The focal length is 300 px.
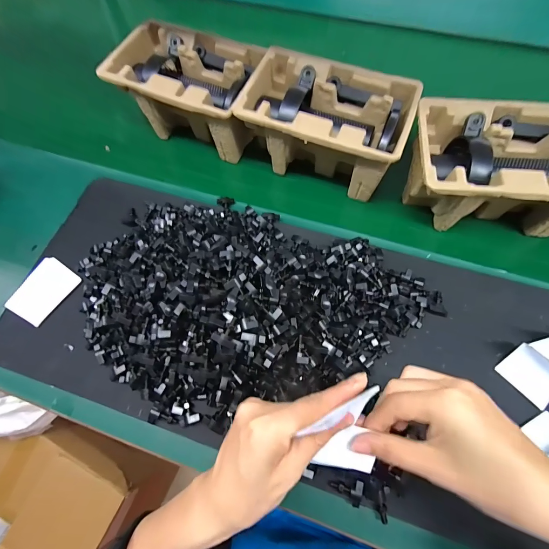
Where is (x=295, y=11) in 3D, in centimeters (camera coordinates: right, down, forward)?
(5.9, -75.4, 86.5)

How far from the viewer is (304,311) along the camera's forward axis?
0.360 meters

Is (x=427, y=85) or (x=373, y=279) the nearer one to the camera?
(x=373, y=279)

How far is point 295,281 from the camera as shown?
36.1 cm

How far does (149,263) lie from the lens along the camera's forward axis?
353mm

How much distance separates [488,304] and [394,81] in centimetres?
32.7

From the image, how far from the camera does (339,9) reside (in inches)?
33.64

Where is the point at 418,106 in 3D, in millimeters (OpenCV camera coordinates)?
(187, -218, 390)

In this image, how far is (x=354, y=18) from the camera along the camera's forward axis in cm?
86.4

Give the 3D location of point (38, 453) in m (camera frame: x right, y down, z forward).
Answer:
(-0.525, 0.397, 0.665)

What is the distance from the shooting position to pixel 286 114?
411mm

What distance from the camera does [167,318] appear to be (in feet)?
1.096

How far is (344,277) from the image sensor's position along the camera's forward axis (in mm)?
375

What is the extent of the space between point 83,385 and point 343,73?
54.5cm

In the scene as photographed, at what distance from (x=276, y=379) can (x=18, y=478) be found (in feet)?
2.380

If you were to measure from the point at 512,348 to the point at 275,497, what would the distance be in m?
0.334

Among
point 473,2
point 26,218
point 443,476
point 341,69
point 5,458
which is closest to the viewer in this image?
point 443,476

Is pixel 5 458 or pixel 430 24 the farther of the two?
pixel 430 24

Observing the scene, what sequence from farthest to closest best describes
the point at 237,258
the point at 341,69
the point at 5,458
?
the point at 5,458 > the point at 341,69 > the point at 237,258

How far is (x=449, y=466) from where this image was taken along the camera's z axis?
191 mm

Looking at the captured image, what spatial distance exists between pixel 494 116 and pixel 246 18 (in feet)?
2.735

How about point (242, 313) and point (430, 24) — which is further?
point (430, 24)

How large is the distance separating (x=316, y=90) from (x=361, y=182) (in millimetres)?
144
